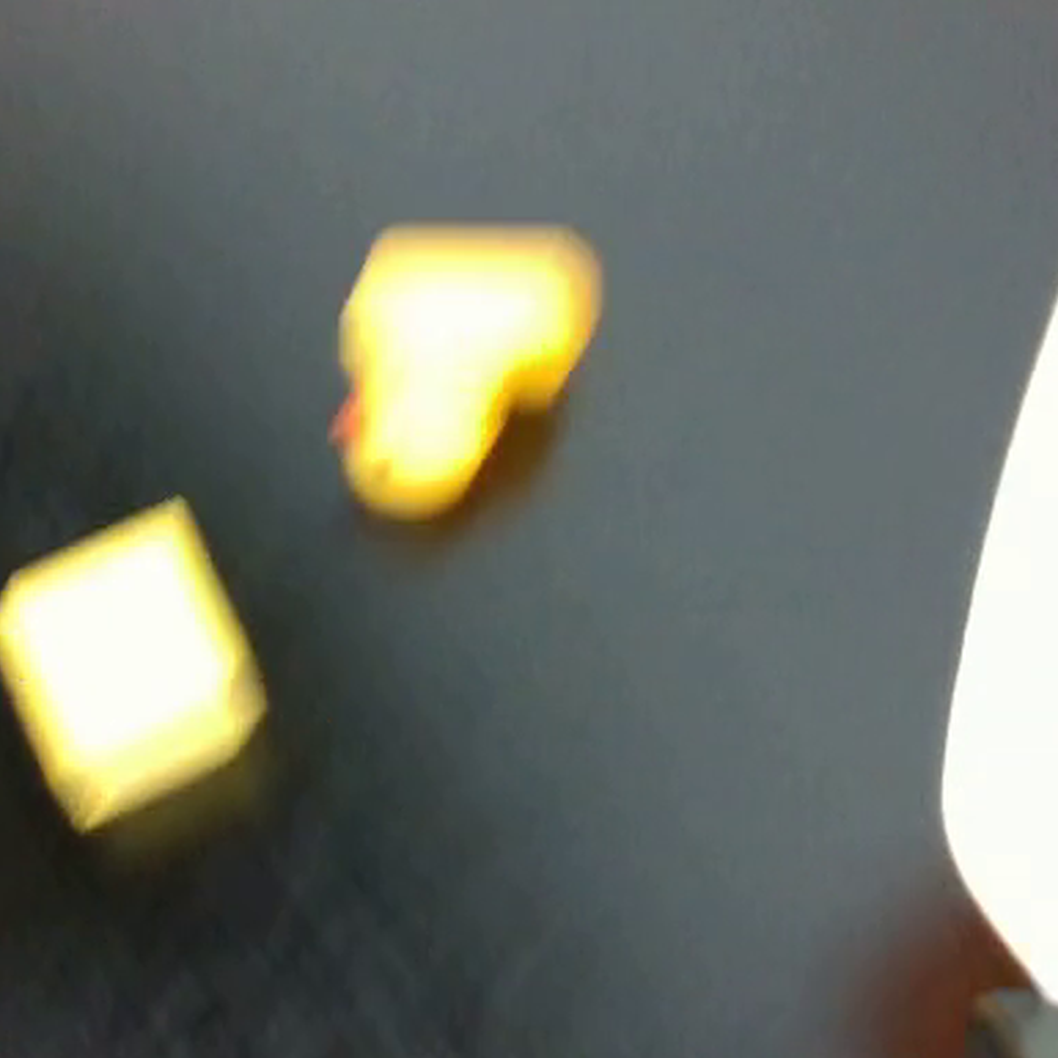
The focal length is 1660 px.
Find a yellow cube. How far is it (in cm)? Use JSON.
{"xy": [114, 636], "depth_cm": 33.7}
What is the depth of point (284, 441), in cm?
37.3
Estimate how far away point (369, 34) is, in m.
0.408
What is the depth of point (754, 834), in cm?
35.0
